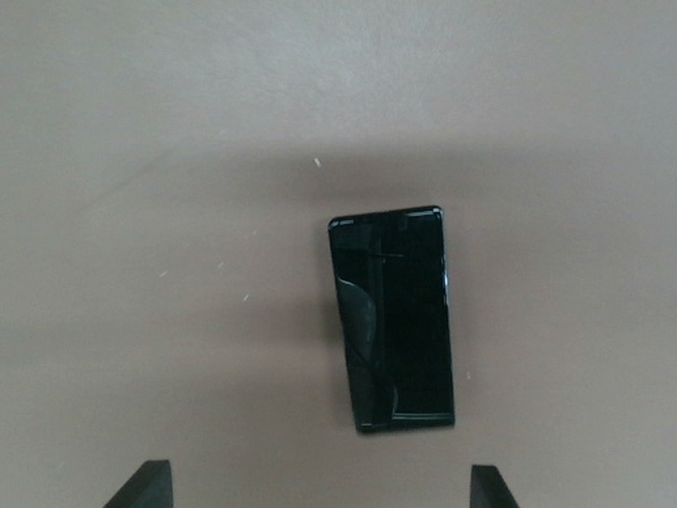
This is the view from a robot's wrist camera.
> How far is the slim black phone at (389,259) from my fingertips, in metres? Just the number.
0.179
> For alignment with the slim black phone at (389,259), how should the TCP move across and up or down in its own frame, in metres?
right 0.031; up 0.061
